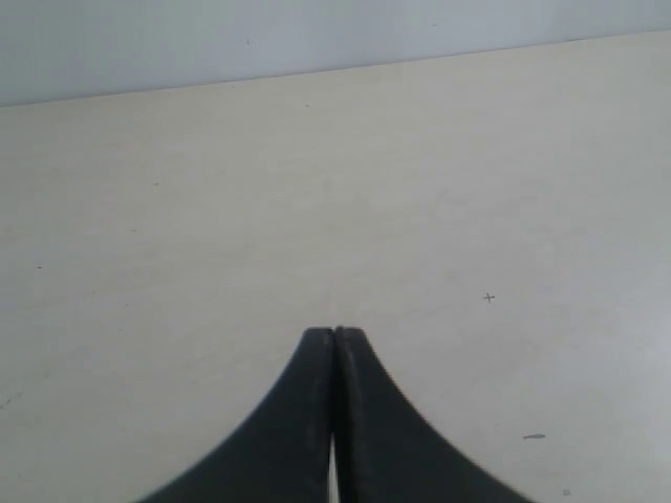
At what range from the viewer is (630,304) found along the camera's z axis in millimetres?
390

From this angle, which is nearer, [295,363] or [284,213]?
[295,363]

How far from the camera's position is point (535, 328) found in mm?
367

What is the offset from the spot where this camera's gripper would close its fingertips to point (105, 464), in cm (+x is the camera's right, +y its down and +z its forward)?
(-12.4, 9.5, 15.9)

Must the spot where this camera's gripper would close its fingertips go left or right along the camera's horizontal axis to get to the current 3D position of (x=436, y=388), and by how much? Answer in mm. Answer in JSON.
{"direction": "right", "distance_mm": 63}

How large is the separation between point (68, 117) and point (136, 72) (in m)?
0.087

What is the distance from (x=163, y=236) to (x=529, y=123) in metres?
0.415

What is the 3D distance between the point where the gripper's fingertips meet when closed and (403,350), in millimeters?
235

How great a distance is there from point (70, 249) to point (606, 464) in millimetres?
384

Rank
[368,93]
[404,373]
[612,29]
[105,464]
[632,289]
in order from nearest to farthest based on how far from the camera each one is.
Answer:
[105,464]
[404,373]
[632,289]
[368,93]
[612,29]

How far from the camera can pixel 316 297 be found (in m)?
0.373

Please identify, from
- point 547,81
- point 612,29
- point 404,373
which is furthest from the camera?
point 612,29

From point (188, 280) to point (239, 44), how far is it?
32.1 cm

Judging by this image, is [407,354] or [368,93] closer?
[407,354]

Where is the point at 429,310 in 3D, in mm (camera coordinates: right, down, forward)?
(69, 60, 371)

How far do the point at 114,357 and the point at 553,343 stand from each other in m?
0.290

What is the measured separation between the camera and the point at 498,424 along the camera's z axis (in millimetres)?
311

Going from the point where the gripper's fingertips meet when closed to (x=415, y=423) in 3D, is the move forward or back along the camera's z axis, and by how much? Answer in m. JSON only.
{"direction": "back", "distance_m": 0.041}

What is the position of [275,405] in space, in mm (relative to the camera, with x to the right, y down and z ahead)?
(-9, 28, 82)

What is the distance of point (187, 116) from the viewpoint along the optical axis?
1.780ft

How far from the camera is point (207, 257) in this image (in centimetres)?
39.5

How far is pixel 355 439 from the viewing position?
0.243 ft

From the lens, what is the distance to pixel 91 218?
41.7 centimetres

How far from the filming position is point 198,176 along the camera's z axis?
469mm

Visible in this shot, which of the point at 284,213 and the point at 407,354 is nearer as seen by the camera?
the point at 407,354

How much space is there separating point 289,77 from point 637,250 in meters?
0.415

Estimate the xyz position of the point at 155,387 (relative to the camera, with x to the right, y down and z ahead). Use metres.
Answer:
(-0.107, 0.096, 0.313)
